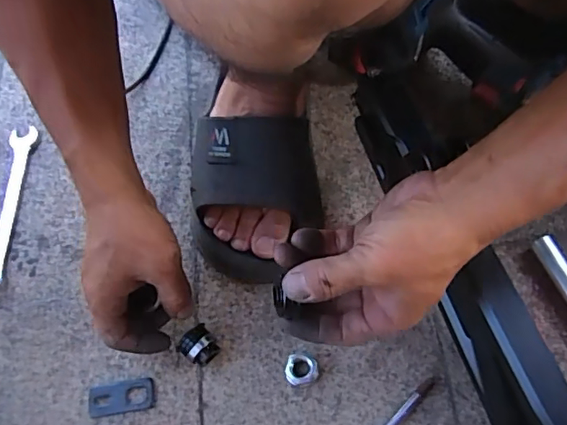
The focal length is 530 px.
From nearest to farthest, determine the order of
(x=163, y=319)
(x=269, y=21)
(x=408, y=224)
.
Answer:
(x=269, y=21)
(x=408, y=224)
(x=163, y=319)

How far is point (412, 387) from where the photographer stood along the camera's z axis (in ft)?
1.372

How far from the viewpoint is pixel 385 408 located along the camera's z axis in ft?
1.357

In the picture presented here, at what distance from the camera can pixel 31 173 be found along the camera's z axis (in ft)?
1.768

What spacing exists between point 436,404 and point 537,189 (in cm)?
22.1

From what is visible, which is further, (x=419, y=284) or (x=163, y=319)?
(x=163, y=319)

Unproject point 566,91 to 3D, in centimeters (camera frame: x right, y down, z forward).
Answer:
(14.4, -6.1, 26.3)

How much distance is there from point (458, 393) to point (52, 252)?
0.376 metres

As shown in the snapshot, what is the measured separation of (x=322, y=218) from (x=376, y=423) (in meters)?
0.184

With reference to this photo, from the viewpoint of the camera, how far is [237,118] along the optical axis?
46.2 centimetres

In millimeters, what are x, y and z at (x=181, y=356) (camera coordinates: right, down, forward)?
(-83, 122, 449)

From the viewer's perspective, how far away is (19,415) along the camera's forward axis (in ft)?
1.444

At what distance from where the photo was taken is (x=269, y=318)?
1.485 ft

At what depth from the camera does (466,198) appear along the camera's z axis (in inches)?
10.94

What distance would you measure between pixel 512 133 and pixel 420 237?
0.240 ft

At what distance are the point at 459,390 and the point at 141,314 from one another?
25.7 centimetres

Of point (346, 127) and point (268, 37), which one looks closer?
point (268, 37)

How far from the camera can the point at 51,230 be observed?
51.2 centimetres

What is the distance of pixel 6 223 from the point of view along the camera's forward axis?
20.29 inches

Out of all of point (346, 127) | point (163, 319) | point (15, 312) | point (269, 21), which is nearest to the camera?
point (269, 21)

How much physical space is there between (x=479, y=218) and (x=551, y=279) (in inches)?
8.61

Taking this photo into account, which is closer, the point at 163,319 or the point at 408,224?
the point at 408,224

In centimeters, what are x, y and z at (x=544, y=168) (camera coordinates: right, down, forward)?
(13.3, -2.2, 26.2)
